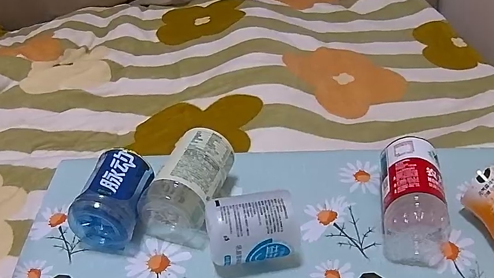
In the horizontal range covered by the blue emblem and the blue cup at pixel (x=110, y=197), is the blue cup at pixel (x=110, y=197) at the right or left end?
left
Turn the picture a full 360 degrees. Is the pale green-label cup at pixel (x=191, y=185) now to the right or left of the blue emblem?
left
If you cut the photo vertically between the pale green-label cup at pixel (x=191, y=185) and the blue cup at pixel (x=110, y=197), would the blue cup at pixel (x=110, y=197) be on the right-hand piece?
no
With scissors working up from the picture's bottom, which of the blue cup at pixel (x=110, y=197) or the blue emblem do they reach first?
the blue emblem
